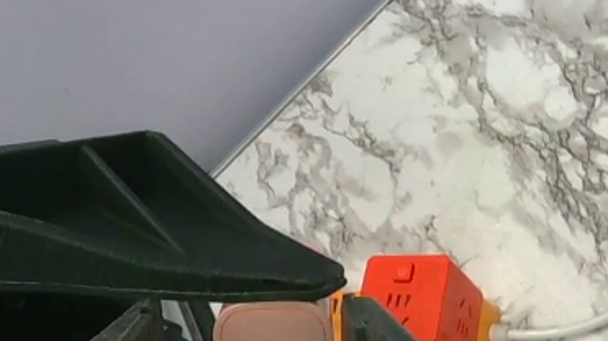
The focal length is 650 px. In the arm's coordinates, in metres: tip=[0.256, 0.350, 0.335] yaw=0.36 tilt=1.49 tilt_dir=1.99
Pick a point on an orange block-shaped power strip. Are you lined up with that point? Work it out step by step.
Orange block-shaped power strip: at (425, 289)
Spot straight below the gripper: (256, 311)
Gap right in the picture: about -0.047 m, ignoring height (the point only appears right of the landing spot because of the viewpoint)
Gap up in the picture: about 0.124 m
Picture right, in the arm's axes = (cos(yaw), sin(yaw)) = (cos(0.36), sin(0.36)) = (0.936, 0.352)
Picture up, in the arm's axes = (-sin(yaw), cos(yaw)) = (-0.352, 0.936)
Move = gap right * picture right + gap up * picture up = -0.047 * (0.936, 0.352) + 0.124 * (-0.352, 0.936) = (-0.088, 0.100) m
Goal = tip + move = (0.256, 0.350) + (-0.088, 0.100) = (0.168, 0.450) m
Distance to move = sqrt((-0.088)^2 + 0.100^2) = 0.133 m
Lined up (within 0.02 m)? 0.133 >= 0.02, so no
